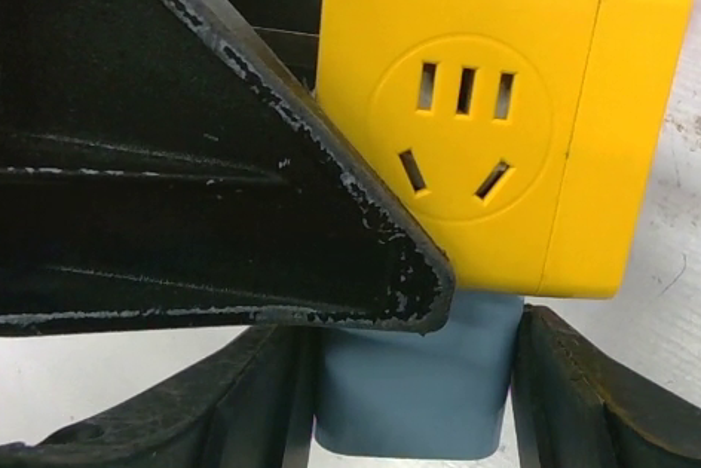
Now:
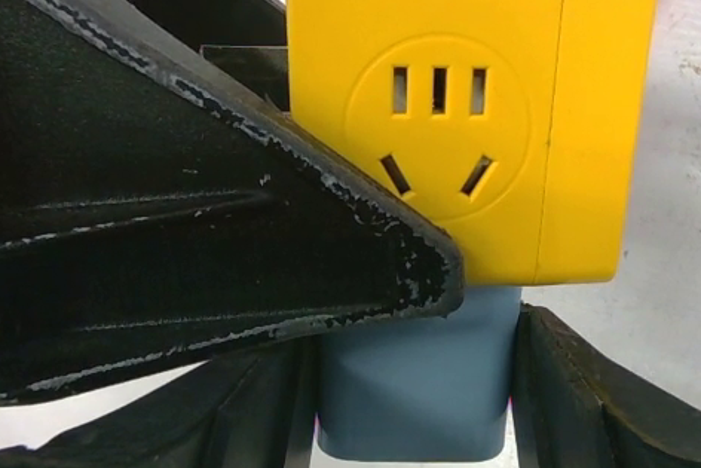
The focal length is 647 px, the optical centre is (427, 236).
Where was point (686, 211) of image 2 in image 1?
[643, 257]
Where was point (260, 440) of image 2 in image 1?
on the gripper
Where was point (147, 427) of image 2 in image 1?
on the gripper
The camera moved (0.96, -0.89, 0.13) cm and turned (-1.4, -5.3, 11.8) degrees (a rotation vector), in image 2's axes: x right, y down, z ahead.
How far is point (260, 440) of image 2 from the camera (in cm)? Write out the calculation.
Match in image 1: it moves with the camera, so can't triangulate
Depth by eye ≈ 9.4 cm
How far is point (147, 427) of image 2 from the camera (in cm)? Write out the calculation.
Match in image 1: it moves with the camera, so can't triangulate
Depth by eye ≈ 7.6 cm
